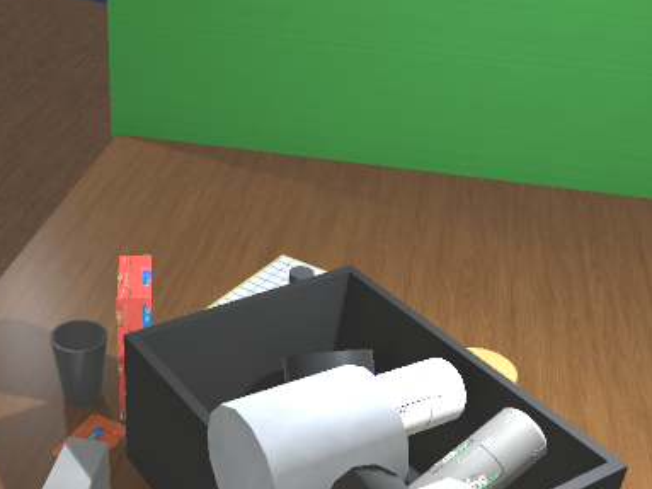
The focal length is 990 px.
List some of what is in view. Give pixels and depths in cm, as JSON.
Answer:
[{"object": "cup", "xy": [80, 365], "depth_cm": 112.6}]

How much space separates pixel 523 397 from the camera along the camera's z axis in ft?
3.227

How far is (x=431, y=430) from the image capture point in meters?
1.109

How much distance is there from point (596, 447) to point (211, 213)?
85.6 cm

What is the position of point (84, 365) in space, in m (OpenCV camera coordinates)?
(-0.282, 0.141, 1.127)

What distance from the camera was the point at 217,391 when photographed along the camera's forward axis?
3.674ft

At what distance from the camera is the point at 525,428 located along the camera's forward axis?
893 millimetres

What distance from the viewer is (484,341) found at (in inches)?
53.95

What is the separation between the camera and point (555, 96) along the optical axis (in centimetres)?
174.4

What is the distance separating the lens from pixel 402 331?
1.111m

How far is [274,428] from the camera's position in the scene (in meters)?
0.572

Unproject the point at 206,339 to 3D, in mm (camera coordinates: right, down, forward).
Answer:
(-130, 104, 1074)

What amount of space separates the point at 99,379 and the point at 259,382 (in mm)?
193
